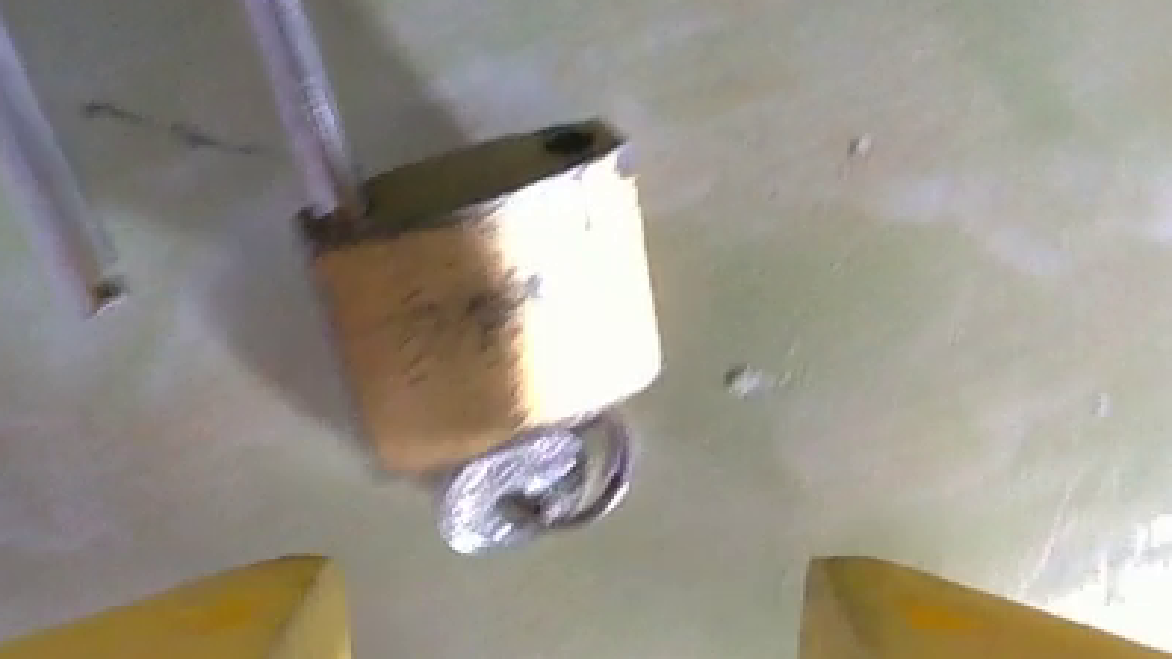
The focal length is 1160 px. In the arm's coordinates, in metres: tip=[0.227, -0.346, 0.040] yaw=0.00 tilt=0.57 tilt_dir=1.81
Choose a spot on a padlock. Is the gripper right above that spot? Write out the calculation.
Padlock: pixel (482, 276)
Spot straight below the gripper: (610, 475)
Offset right in the image: about -0.009 m
Offset up in the image: about 0.021 m
Image right, in the arm's axes = (cos(yaw), sin(yaw)) = (cos(0.00), sin(0.00)) = (1.000, 0.000)
Image up, in the arm's axes = (-sin(yaw), cos(yaw)) = (0.000, 1.000)
Move = offset right * image right + offset up * image up = -0.009 * (1.000, 0.000) + 0.021 * (0.000, 1.000) = (-0.009, 0.021) m
Goal = tip + move = (0.227, -0.346) + (-0.009, 0.021) = (0.218, -0.325) m
Length of the move = sqrt((-0.009)^2 + 0.021^2) = 0.023 m
Lined up (within 0.02 m)? 0.023 >= 0.02, so no
